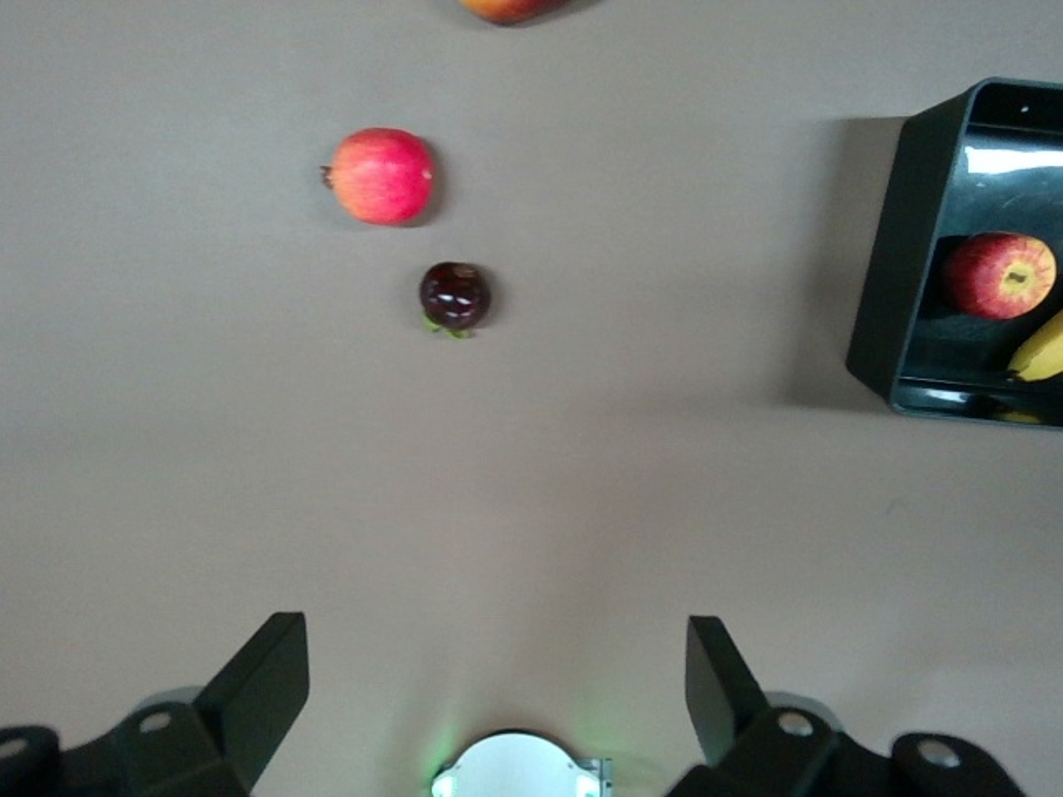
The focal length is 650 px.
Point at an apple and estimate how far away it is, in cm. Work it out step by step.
Location: (999, 274)
Edges: (999, 231), (999, 317)
Apparent size = 317 - 231 = 86 px
Physical size ≈ 6.9 cm
Distance from the camera = focal length * physical size / apparent size = 650 * 6.9 / 86 = 52.2 cm
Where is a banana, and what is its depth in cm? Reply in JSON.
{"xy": [1038, 357], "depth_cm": 55.4}
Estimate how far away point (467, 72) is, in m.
0.530
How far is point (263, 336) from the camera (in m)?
0.599
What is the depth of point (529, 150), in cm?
54.5
